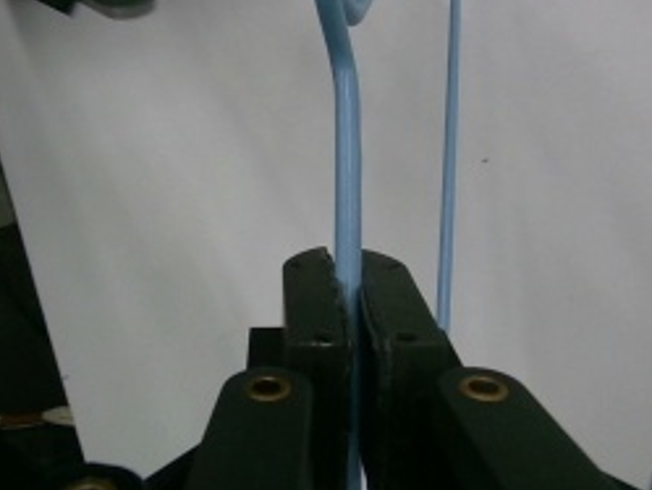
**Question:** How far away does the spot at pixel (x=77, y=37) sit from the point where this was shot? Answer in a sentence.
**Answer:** The depth of the spot at pixel (x=77, y=37) is 314mm.

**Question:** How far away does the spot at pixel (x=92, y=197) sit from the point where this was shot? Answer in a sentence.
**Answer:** The depth of the spot at pixel (x=92, y=197) is 264mm.

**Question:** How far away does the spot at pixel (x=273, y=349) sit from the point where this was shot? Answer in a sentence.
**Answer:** The depth of the spot at pixel (x=273, y=349) is 88mm.

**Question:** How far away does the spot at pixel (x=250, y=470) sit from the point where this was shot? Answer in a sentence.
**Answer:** The depth of the spot at pixel (x=250, y=470) is 56mm.

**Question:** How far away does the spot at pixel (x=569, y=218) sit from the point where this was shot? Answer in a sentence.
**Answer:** The depth of the spot at pixel (x=569, y=218) is 239mm.

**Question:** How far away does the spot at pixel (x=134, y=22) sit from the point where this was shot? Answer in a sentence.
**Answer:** The depth of the spot at pixel (x=134, y=22) is 315mm.

